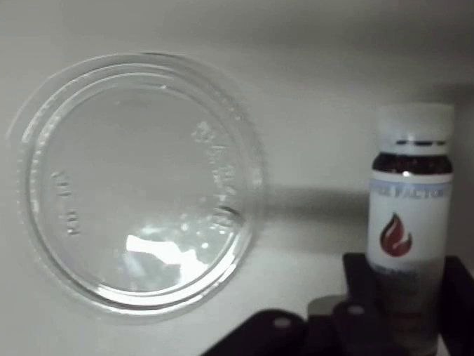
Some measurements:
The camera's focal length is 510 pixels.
I'm curious how wide the bowl is.
11.9 centimeters

Nearer to camera: the bottle, or the bowl?
The bottle

